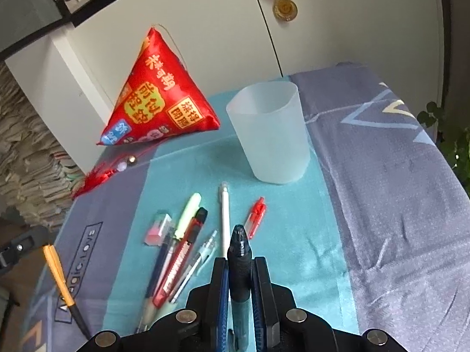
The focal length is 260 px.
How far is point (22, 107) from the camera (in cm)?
73.8
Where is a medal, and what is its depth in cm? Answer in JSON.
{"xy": [284, 9], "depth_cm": 52.2}
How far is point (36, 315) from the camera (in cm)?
27.2
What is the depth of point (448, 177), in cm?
21.8
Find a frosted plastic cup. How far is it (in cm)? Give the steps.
Location: (282, 161)
Endpoints: (258, 83), (279, 184)
Span in pixels = √((279 − 258)² + (184 − 83)²) = 103 px
Real span ≈ 11.7 cm
Distance = focal length × real span ÷ span in pixels = 260 × 11.7 ÷ 103 = 29.5 cm
